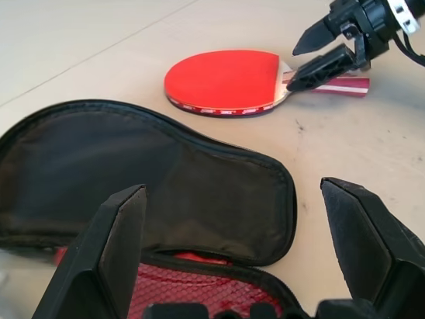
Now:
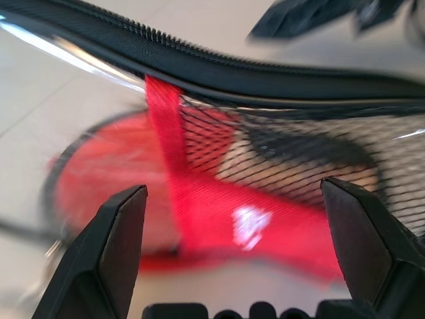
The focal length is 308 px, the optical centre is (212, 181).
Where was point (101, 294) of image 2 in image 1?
on the gripper
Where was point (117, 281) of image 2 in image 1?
on the gripper
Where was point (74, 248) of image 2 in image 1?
on the gripper
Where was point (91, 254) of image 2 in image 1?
on the gripper
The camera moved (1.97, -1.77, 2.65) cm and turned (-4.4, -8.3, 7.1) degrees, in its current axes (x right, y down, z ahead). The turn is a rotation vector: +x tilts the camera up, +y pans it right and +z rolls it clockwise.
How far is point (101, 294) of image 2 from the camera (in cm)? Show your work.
Same point in image 1: it moves with the camera, so can't triangulate
Depth ≈ 8.3 cm
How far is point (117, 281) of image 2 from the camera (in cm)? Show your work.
Same point in image 1: it moves with the camera, so can't triangulate
Depth ≈ 9.1 cm
